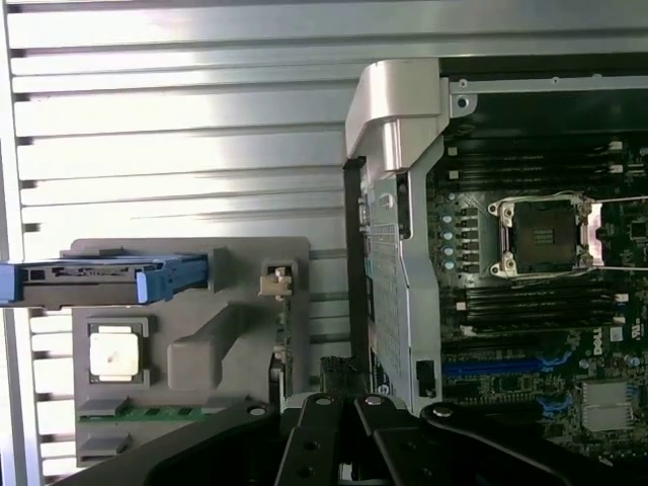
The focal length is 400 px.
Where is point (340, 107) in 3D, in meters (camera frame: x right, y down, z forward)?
(0.016, -0.130, 0.370)

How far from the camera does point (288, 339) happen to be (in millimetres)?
303

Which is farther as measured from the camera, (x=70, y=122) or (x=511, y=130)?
(x=70, y=122)

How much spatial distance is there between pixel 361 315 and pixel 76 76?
0.34m

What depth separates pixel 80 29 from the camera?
0.36 m

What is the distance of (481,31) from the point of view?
1.208ft

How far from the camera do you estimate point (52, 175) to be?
0.37 metres

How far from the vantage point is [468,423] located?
0.315 ft

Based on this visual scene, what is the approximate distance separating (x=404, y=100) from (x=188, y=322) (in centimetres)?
27.4

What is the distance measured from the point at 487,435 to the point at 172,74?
386 millimetres

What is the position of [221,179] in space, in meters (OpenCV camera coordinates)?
(-0.095, -0.063, 0.371)

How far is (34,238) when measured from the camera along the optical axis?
37.0cm

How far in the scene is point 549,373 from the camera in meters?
0.37

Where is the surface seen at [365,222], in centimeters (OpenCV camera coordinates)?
(3.6, -2.2, 34.2)

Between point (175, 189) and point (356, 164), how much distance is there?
170 millimetres

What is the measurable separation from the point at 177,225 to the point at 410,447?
13.13 inches

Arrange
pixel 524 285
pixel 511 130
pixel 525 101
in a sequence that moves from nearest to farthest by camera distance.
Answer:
pixel 525 101
pixel 511 130
pixel 524 285

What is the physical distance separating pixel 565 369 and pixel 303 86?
0.36 metres

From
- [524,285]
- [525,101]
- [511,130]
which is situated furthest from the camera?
[524,285]

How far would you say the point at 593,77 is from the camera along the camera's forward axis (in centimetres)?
20.9

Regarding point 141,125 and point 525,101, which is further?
point 141,125

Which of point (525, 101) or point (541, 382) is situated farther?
point (541, 382)

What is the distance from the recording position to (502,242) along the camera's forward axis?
1.171 feet
